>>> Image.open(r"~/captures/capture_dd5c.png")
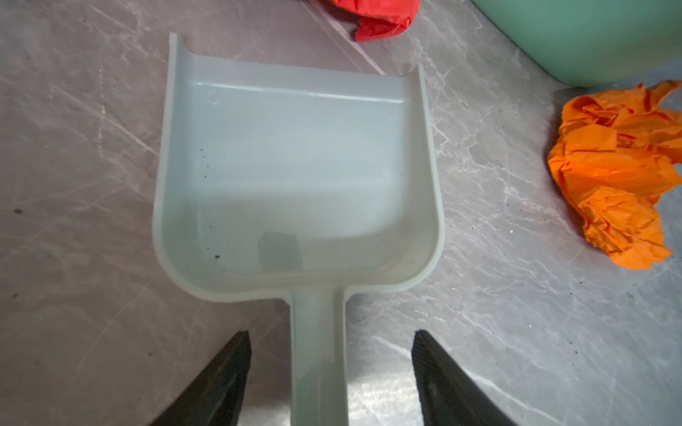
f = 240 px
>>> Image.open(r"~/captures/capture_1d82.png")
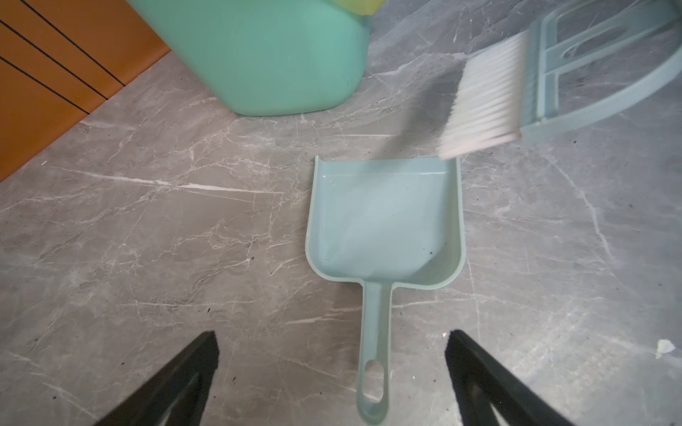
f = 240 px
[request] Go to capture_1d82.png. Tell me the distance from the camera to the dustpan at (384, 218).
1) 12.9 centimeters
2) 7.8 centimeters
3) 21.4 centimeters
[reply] 3
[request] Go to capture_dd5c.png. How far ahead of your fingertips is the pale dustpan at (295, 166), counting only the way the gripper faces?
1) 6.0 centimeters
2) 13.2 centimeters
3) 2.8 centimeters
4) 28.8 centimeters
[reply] 1
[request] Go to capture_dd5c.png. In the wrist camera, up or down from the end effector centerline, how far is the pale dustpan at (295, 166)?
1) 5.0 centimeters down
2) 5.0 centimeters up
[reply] 2
